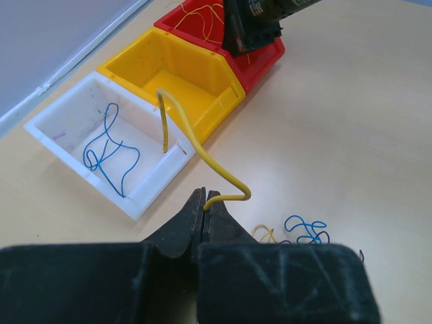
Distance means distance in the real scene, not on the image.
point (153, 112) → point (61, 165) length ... 0.172 meters
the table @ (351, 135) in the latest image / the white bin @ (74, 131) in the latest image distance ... 0.398 meters
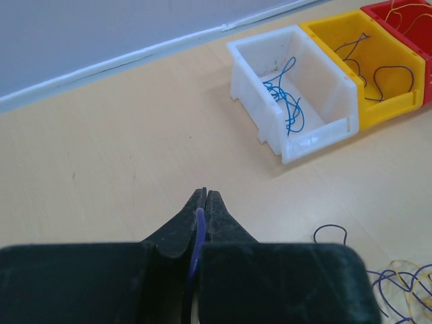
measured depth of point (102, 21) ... 0.405 meters
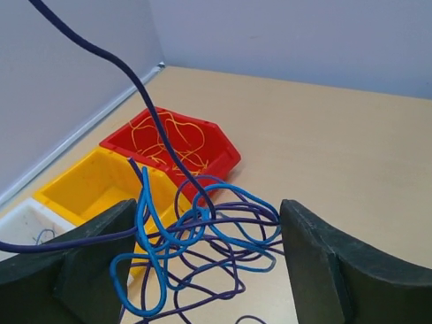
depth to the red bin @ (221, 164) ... 0.520 meters
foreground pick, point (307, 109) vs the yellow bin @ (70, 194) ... The yellow bin @ (70, 194)
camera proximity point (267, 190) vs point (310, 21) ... Point (267, 190)
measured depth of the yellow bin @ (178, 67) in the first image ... 0.431 meters
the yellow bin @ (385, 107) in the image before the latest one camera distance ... 0.362 meters
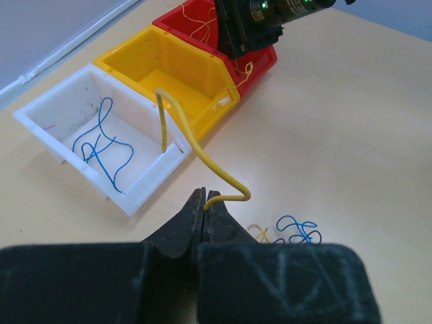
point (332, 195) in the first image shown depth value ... 0.341 meters
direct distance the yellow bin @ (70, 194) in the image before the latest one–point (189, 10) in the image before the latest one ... 0.501 meters
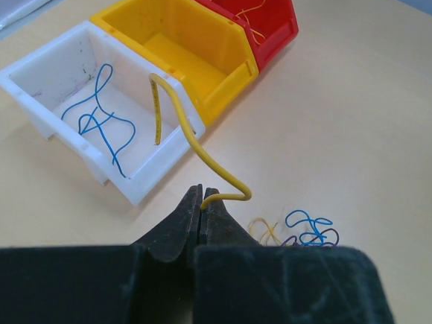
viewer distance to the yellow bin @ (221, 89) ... 0.345 meters
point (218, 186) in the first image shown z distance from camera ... 0.353 meters
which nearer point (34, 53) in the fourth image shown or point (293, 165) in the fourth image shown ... Point (293, 165) in the fourth image shown
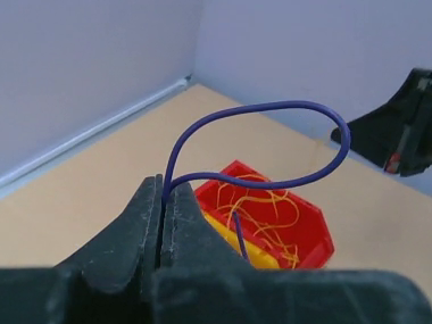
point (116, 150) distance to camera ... 0.747 meters
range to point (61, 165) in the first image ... 0.379 meters
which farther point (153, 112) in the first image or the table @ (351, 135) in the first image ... The table @ (351, 135) in the first image
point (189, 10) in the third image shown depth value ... 0.780 meters
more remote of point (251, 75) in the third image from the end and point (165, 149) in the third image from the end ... Point (251, 75) in the third image from the end
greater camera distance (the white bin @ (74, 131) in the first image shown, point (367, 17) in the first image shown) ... Point (367, 17) in the first image shown
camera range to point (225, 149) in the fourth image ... 0.389 meters
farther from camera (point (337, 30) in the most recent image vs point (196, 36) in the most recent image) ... Point (196, 36) in the most recent image
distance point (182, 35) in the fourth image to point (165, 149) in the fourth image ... 0.186 meters
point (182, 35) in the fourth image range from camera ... 0.395 meters
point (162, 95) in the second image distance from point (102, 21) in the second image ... 0.145 meters
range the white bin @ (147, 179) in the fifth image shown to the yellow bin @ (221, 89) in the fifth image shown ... 0.140 meters
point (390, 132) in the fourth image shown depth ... 0.429 meters
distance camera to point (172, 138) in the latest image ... 0.803 meters
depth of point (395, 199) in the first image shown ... 0.335 meters
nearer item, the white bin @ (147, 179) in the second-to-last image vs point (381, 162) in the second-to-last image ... The white bin @ (147, 179) in the second-to-last image
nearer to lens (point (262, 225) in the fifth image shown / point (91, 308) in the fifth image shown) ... Point (91, 308) in the fifth image shown
